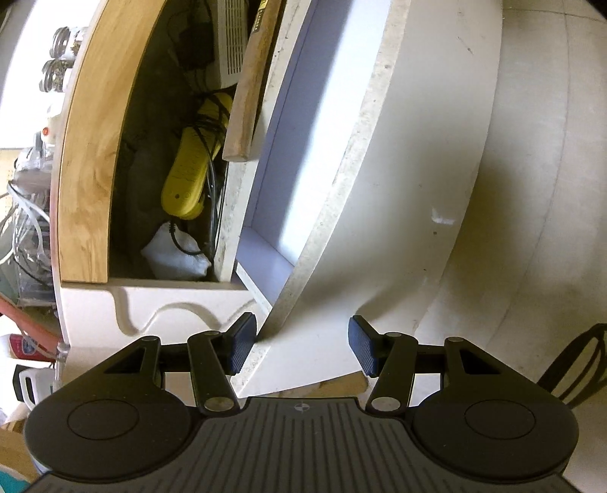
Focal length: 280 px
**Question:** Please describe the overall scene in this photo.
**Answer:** A black two-fingered gripper is positioned in front of a pale piece of furniture, which appears tilted in the view. An open compartment with a wooden edge holds a yellow object and dark cables, and an empty white-lined compartment lies beside it. Assorted items and cables are visible at the left, while a pale floor extends along the right.

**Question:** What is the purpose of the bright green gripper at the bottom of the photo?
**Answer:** The gripper is black, not green; it appears intended for grasping objects.

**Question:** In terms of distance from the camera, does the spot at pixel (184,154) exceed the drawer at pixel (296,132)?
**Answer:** Nope.

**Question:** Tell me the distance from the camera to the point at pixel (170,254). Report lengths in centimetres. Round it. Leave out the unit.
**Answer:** 28

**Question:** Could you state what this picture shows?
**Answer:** The picture shows a black gripper facing pale furniture with open compartments, one of which contains a yellow object and cables.

